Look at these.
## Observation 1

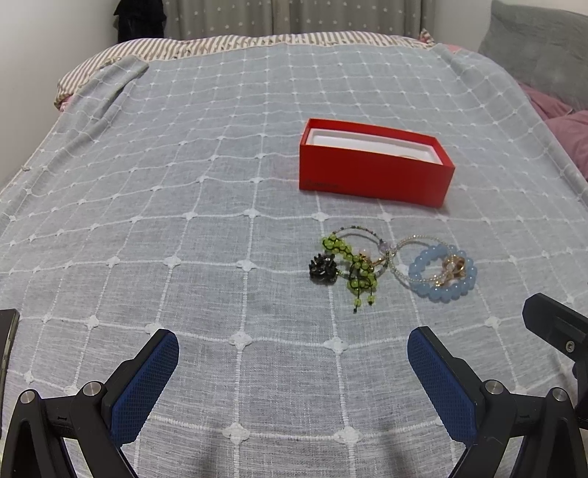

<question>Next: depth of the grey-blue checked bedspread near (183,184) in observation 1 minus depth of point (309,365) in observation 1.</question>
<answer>15.8 cm</answer>
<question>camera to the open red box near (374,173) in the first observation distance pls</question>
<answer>28.0 cm</answer>
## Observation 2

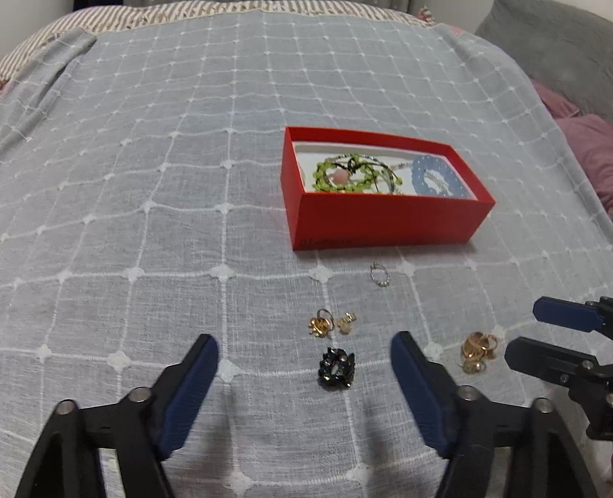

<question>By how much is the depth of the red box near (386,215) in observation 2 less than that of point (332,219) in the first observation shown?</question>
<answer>7.7 cm</answer>
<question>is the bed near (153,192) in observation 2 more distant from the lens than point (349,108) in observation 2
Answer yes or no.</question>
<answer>no</answer>
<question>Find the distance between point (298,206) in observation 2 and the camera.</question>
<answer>18.5 cm</answer>
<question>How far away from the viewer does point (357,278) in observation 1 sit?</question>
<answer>22.0 cm</answer>
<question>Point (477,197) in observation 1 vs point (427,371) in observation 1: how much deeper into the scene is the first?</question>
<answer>22.9 cm</answer>
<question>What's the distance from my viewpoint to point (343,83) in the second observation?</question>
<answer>48.0 cm</answer>
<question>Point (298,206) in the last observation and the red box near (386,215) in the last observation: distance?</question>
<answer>6.6 cm</answer>
